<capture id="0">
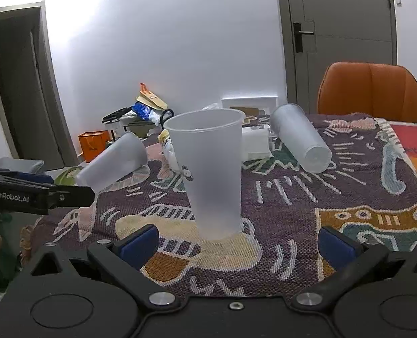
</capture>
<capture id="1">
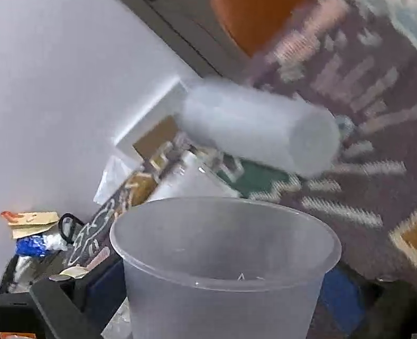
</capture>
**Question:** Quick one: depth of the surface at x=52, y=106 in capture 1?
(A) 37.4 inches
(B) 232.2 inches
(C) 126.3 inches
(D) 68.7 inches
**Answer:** D

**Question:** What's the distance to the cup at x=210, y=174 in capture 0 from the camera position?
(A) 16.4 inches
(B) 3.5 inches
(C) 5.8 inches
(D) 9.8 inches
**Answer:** D

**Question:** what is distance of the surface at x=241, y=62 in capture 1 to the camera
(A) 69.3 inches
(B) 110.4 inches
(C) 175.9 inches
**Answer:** A

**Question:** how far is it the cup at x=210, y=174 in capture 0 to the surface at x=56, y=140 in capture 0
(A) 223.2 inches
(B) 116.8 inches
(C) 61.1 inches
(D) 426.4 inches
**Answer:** B

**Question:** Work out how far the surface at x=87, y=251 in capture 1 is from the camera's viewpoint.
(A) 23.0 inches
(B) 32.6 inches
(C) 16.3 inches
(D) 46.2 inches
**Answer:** A

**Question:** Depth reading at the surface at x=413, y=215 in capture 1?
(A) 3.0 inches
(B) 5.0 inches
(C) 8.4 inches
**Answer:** C

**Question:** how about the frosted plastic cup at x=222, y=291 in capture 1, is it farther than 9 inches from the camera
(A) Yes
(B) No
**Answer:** B

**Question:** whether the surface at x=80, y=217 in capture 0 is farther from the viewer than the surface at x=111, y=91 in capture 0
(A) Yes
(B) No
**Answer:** B

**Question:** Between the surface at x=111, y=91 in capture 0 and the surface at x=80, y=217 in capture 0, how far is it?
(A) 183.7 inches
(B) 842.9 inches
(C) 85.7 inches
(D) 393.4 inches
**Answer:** C

